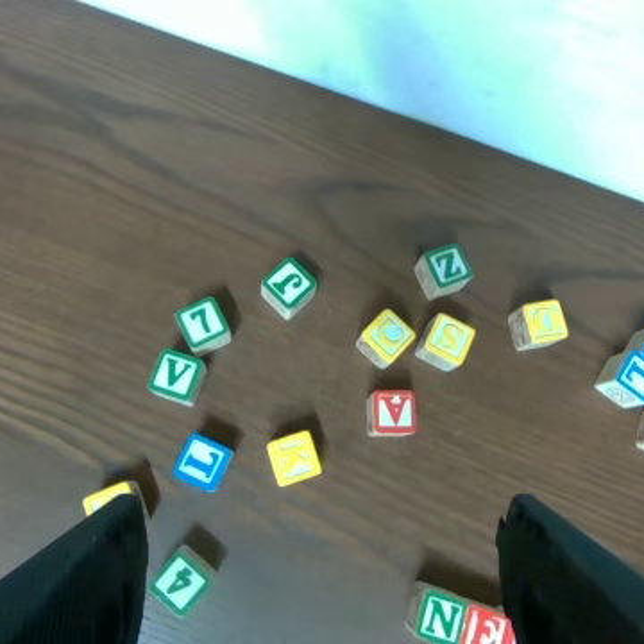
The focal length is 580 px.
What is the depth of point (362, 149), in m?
0.488
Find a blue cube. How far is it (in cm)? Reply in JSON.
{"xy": [204, 457], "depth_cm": 38.4}
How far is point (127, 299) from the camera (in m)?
0.438
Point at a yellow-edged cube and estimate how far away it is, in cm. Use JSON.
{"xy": [389, 333], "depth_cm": 41.7}
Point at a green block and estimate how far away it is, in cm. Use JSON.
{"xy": [177, 374], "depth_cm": 39.6}
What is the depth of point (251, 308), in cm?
44.5
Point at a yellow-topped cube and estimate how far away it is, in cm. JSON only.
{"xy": [448, 338], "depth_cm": 41.9}
